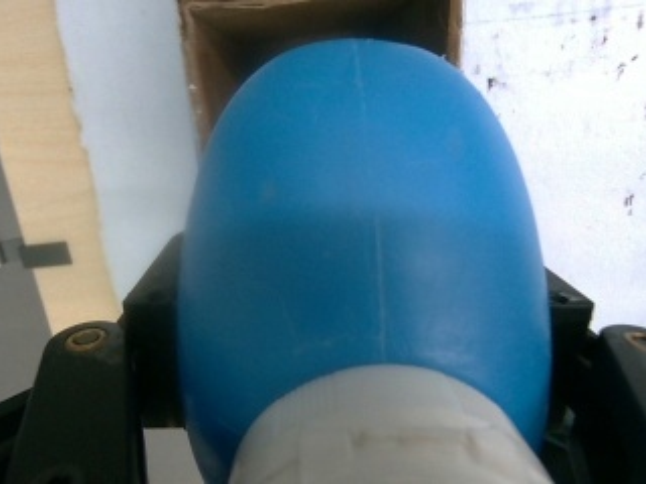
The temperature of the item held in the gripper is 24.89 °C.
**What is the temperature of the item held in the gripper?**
24.89 °C

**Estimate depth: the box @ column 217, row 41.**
7.5 inches

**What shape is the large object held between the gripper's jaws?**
Rounded, like an oval

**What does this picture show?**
A black gripper holds a smooth blue plastic container with a white cap, with an open brown cardboard box behind it.

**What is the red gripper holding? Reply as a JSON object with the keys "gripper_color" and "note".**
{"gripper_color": "black", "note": "The gripper is black, not red; it holds a smooth plastic object."}

